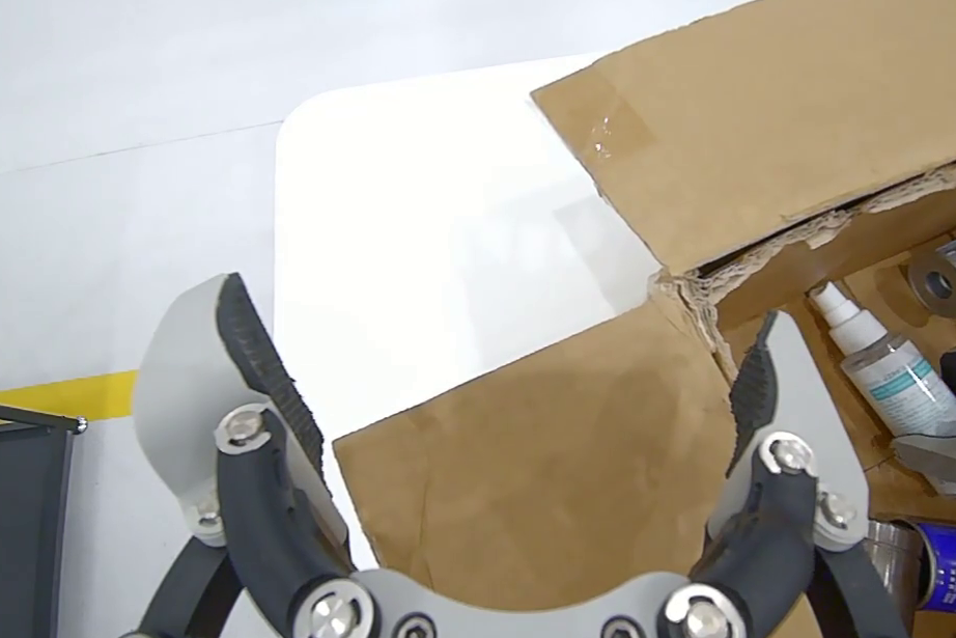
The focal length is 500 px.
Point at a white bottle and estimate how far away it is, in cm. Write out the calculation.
Pixel: (899, 383)
Edges: (856, 385), (912, 342)
Apparent size = √((912 - 856)² + (385 - 342)²) = 71 px
Actual size ≈ 4.0 cm
Distance = focal length · actual size / apparent size = 500 · 4.0 / 71 = 28.2 cm
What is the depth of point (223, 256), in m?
1.118
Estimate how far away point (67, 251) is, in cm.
113.8
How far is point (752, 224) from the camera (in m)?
0.167
